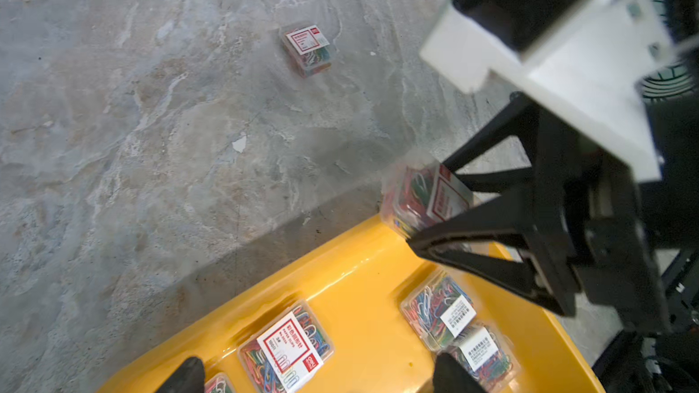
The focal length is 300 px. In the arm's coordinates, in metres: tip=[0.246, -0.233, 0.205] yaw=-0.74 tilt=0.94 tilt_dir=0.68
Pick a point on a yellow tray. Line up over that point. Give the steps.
Yellow tray: at (352, 280)
Spot straight below the gripper: (278, 357)
Error right in the image ~ 0.070 m
Error up in the image ~ 0.063 m
Image right, in the arm's axes = (cos(yaw), sin(yaw)) = (cos(-0.74), sin(-0.74)) = (0.738, -0.674)
Image up, in the arm's axes = (-sin(yaw), cos(yaw)) = (0.674, 0.738)
Move = error right * image right + error up * image up = 0.070 * (0.738, -0.674) + 0.063 * (0.674, 0.738) = (0.094, -0.001) m
New position = tip + move = (0.246, -0.233) + (0.094, -0.001) = (0.340, -0.234) m
Distance to move = sqrt(0.094**2 + (-0.001)**2) = 0.094 m
Already lined up (within 0.02 m)? 0.094 >= 0.02, so no
